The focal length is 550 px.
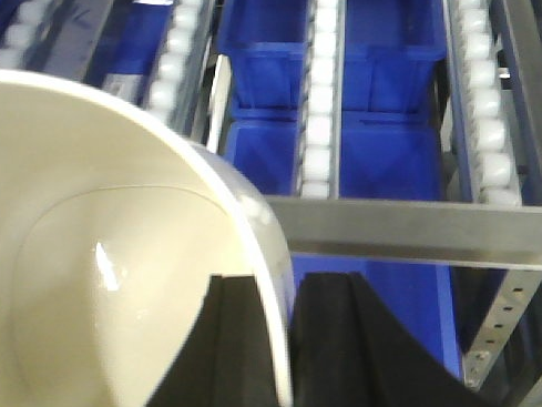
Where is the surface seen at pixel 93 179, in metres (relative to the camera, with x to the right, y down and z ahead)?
(-0.053, -0.007, 0.168)

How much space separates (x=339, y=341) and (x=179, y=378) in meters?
0.03

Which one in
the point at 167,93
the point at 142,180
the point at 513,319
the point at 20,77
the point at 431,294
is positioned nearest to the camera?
the point at 20,77

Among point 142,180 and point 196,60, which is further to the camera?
point 196,60

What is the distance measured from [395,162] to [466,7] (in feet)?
1.41

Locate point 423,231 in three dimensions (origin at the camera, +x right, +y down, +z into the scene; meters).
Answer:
(0.112, 0.020, 0.407)

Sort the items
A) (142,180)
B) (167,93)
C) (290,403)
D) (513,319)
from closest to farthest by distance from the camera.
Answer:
1. (290,403)
2. (142,180)
3. (167,93)
4. (513,319)

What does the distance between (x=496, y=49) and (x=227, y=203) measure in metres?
0.49

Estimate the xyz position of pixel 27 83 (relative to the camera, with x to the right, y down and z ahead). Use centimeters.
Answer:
(-5.0, -2.5, 11.4)

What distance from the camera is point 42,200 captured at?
0.17 metres

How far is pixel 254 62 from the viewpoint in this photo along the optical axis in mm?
856

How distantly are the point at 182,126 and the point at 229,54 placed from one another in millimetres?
364

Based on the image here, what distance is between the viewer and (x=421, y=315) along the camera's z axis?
0.86 meters

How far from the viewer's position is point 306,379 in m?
0.09

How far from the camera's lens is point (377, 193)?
3.273 feet

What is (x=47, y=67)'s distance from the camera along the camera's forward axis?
19.38 inches

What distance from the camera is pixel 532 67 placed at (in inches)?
19.92

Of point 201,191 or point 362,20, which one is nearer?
point 201,191

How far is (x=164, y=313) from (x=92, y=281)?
26mm

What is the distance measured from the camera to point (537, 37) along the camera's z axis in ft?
1.72

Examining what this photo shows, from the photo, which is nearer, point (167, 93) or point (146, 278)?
point (146, 278)

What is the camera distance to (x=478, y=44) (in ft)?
1.68

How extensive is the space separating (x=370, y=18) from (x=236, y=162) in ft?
1.23
